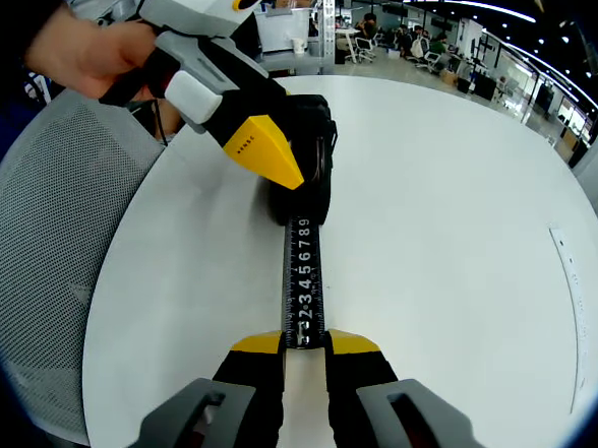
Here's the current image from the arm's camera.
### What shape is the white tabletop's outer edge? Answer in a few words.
Rounded, curved edge

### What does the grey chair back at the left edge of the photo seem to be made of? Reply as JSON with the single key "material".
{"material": "mesh"}

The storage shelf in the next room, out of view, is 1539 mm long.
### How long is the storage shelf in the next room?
The storage shelf in the next room is 1539 mm long.

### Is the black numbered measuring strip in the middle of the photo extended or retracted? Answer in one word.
Extended

### depth from camera for the spot @ (306,153)
13.4 cm.

